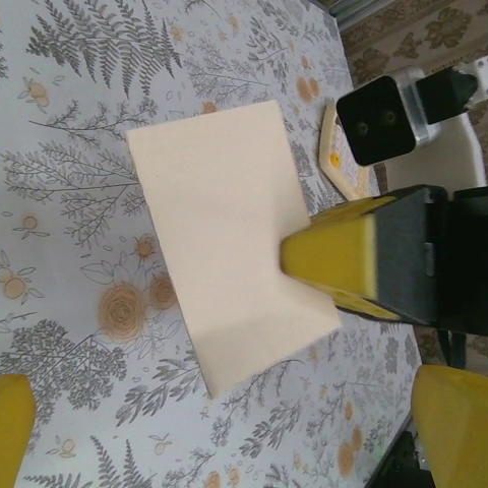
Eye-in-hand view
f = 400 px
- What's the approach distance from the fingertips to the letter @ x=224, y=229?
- About 0.074 metres
